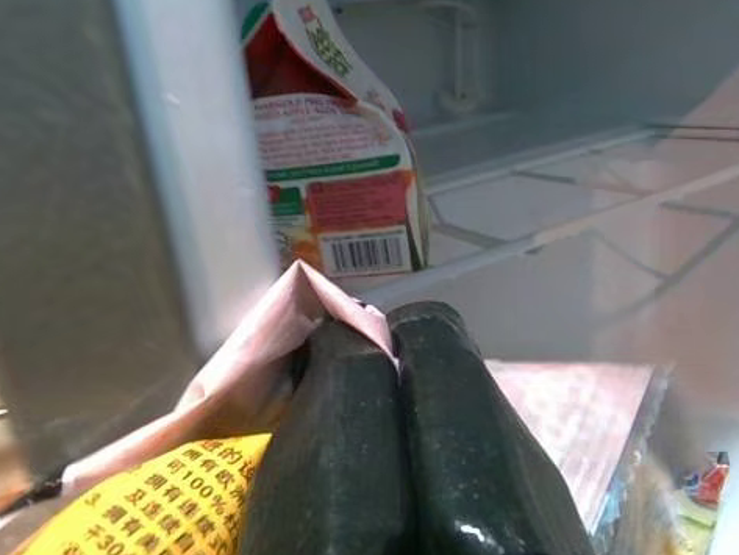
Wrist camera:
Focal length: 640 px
Now determine: the snack packet at (111,544) or the carton at (330,149), which is farther from the camera?
Answer: The carton.
Where along the depth axis is the point at (608,149), counting from the camera? A rough figure will do.
Answer: About 38 cm.
closer to camera: the point at (483,249) or the point at (342,322)?
Answer: The point at (342,322).
Judge whether the point at (433,113) lies more than 30 cm away from the camera.
Answer: Yes.
From where this photo was taken, how far away is the point at (403,322)? A rough figure will do.
Answer: About 9 cm.
